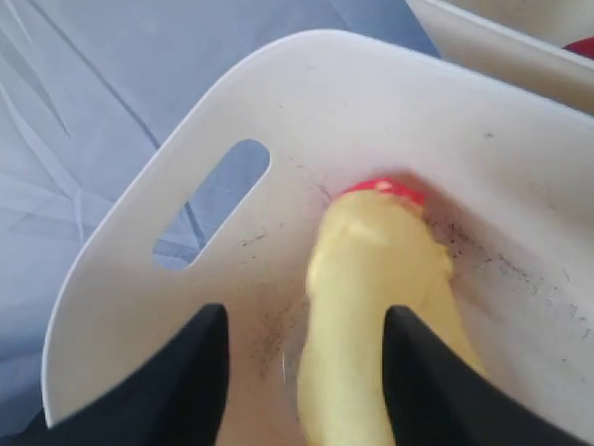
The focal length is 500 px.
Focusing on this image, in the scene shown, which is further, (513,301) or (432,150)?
(513,301)

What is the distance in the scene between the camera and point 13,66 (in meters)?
0.30

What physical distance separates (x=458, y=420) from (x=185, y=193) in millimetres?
175

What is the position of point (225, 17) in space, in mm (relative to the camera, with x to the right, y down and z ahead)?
(-52, -150, 360)

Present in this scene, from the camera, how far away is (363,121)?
21.3 cm

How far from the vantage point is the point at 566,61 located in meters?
0.13

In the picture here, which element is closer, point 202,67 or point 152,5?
point 152,5

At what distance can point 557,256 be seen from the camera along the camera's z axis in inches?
7.94

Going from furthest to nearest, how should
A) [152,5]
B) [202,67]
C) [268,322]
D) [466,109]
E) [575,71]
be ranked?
[202,67] > [152,5] > [268,322] > [466,109] > [575,71]

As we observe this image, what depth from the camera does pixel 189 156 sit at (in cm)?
21.8

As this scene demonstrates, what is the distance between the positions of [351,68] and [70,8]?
8.23 inches

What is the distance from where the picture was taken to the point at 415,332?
0.330ft

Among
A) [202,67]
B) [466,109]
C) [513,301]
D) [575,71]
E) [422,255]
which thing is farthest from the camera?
[202,67]

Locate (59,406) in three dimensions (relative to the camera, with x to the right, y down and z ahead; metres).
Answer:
(-0.086, 0.066, 0.185)

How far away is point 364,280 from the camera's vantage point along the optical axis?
0.684 feet

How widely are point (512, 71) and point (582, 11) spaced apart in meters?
0.18

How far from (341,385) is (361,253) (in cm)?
5.6

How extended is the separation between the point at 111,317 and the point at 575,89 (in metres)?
0.19

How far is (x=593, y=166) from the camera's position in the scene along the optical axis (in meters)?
0.13

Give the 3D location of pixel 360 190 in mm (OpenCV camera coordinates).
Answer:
(32, -16, 248)

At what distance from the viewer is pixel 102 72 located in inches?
13.15

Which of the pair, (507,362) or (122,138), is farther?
(122,138)

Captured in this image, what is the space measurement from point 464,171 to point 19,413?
69.4 centimetres
